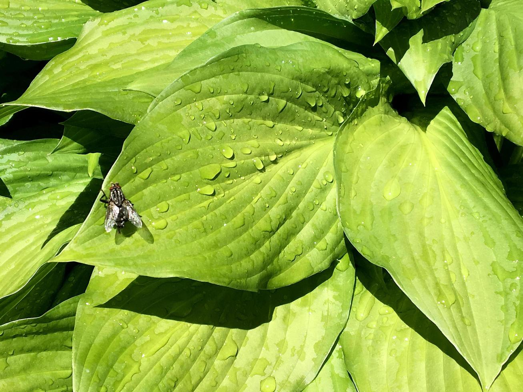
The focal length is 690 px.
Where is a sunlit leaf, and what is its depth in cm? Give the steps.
Location: (236, 170)
Edge pixels: (124, 269), (359, 55)
Size in the image = √((359 - 124)² + (269 - 55)²) = 318 px
Physical size ≈ 9.0 cm
Depth = focal length × physical size / size in the image = 690 × 9.0 / 318 = 19.5 cm
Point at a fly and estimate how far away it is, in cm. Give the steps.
Location: (119, 209)
Edge pixels: (111, 183), (124, 223)
Size in the image = √((124 - 111)² + (223 - 183)²) = 42 px
Physical size ≈ 1.1 cm
Depth = focal length × physical size / size in the image = 690 × 1.1 / 42 = 18.1 cm
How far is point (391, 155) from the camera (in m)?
0.215
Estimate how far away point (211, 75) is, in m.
0.189
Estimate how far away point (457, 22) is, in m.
0.227
